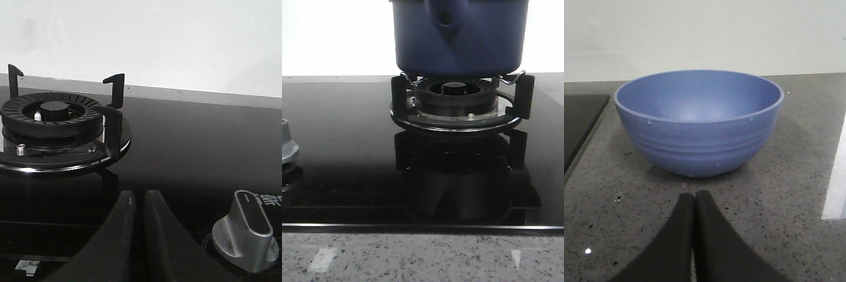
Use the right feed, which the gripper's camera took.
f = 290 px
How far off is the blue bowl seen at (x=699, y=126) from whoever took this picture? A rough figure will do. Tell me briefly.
It's 8 inches away.
